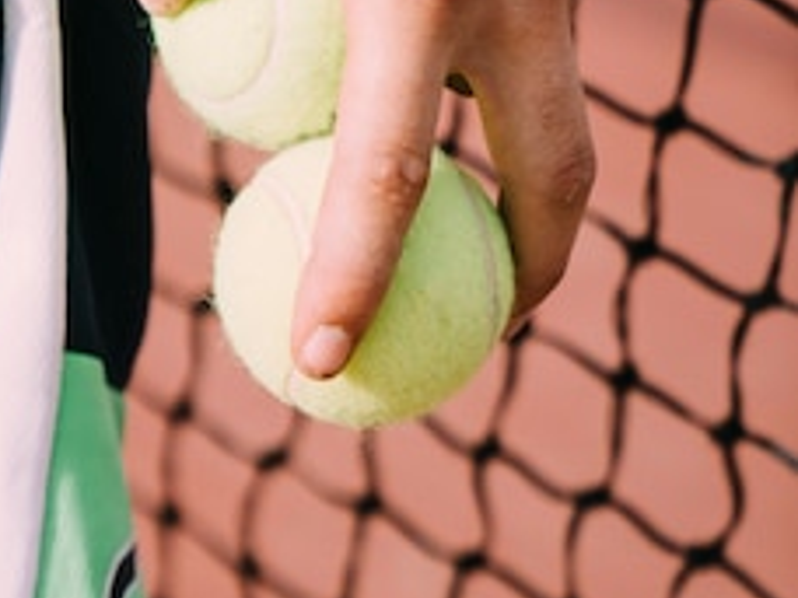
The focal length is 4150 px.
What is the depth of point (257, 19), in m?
0.923
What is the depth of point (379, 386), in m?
0.942
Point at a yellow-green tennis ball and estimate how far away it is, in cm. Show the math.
Location: (411, 312)
Opposite edges: (215, 264), (505, 316)
Size in pixels = √((505 − 215)² + (316 − 264)²) = 295 px
Actual size ≈ 6.7 cm
Distance from the camera = focal length × actual size ÷ size in pixels = 4150 × 6.7 ÷ 295 = 94.3 cm
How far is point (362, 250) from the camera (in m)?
0.870
